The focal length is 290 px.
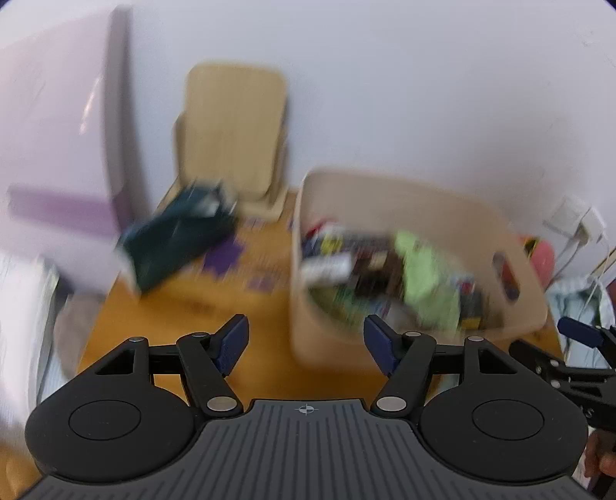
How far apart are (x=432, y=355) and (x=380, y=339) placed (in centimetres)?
2.9

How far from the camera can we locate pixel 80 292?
546 millimetres

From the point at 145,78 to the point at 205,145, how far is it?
0.161 meters

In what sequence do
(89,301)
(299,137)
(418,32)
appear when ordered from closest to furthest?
1. (418,32)
2. (299,137)
3. (89,301)

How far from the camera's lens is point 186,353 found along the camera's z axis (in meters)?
0.082

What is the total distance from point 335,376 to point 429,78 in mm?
389

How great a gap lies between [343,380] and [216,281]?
185 millimetres

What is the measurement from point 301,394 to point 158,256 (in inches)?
8.40

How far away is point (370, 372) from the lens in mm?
300

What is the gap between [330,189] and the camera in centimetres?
33.2

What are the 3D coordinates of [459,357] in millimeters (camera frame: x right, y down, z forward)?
(50, 33, 83)

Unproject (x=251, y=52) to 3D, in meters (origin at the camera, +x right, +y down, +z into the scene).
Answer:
(-0.076, -0.268, 0.301)

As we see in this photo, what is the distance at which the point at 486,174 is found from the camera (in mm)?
402

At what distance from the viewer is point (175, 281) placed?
32.0 cm

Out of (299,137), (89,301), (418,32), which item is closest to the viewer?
(418,32)

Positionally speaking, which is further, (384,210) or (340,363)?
(384,210)

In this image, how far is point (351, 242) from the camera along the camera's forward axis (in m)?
0.300

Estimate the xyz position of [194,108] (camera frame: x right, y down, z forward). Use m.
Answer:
(-0.151, -0.194, 0.318)

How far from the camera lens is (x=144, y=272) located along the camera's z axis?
0.280 meters

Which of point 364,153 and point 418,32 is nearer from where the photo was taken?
point 418,32

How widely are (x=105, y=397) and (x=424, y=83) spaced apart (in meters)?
0.427

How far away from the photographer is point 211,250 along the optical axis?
358mm
